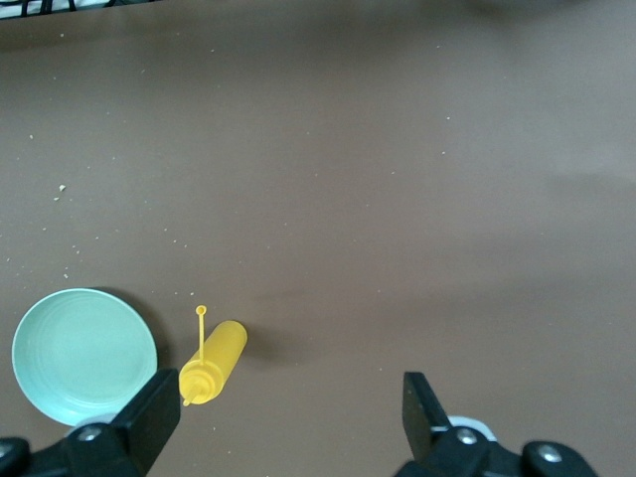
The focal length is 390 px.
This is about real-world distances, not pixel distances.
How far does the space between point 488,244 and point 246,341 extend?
362mm

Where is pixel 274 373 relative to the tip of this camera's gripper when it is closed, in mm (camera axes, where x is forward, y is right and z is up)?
(383, -54, -130)

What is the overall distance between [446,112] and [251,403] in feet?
1.600

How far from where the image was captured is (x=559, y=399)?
55.0 cm

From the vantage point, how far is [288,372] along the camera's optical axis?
547 millimetres

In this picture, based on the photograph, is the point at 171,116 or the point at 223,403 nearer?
the point at 171,116

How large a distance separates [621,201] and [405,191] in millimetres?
296

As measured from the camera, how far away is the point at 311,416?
55.4cm

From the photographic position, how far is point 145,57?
50.5cm

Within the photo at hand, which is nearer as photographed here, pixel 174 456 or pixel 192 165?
pixel 192 165

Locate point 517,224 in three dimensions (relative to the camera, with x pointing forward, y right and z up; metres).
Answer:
(0.524, 0.270, 0.022)

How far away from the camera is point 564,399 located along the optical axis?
55.0cm

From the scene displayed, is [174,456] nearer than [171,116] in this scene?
No

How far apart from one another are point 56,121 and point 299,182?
0.338 metres

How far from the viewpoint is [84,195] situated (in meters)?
0.523

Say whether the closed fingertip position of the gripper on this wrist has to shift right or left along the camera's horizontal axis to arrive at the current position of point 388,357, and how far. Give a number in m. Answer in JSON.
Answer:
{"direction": "right", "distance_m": 0.106}

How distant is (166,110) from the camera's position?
51.2 centimetres

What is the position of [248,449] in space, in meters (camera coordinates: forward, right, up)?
(0.560, -0.105, -0.307)

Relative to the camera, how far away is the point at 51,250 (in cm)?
53.1

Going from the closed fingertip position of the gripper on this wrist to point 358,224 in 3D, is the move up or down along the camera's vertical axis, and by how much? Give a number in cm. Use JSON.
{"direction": "up", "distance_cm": 8.2}

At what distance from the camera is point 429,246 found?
52.7 centimetres

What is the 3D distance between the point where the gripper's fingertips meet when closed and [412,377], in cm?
5.1

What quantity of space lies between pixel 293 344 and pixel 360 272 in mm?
138

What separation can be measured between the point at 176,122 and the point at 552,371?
62.9 cm

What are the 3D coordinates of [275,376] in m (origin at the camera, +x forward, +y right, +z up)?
(0.548, -0.064, -0.194)
